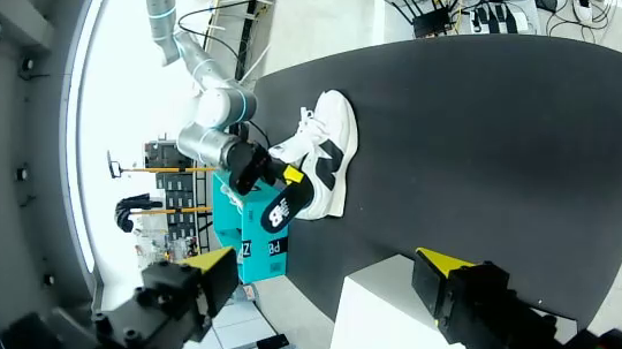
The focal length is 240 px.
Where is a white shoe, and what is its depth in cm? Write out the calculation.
Pixel: (325, 138)
Edge pixels: (302, 109), (343, 210)
Apparent size = √((343 - 302)² + (210 - 109)²) = 109 px
Actual size ≈ 24.6 cm
Distance from the camera = focal length · actual size / apparent size = 240 · 24.6 / 109 = 54.2 cm
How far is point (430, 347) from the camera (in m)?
0.214
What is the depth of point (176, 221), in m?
2.627
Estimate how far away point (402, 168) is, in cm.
42.4
